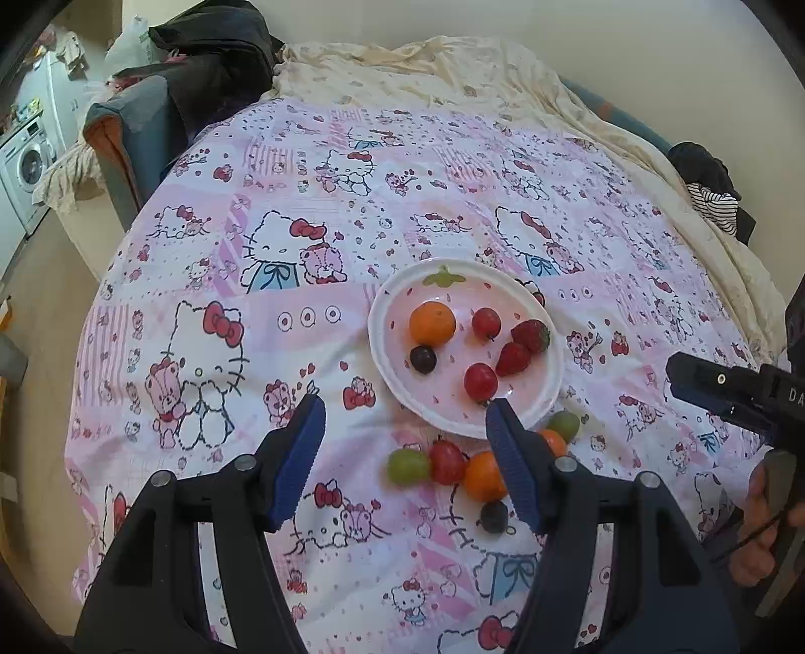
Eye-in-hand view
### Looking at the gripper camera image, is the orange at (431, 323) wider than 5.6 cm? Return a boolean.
False

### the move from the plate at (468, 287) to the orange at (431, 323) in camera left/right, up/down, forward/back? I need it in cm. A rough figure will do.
5 cm left; 4 cm down; 6 cm back.

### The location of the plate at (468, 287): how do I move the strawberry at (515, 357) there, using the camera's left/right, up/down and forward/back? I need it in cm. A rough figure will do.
4 cm left; 7 cm up; 6 cm forward.

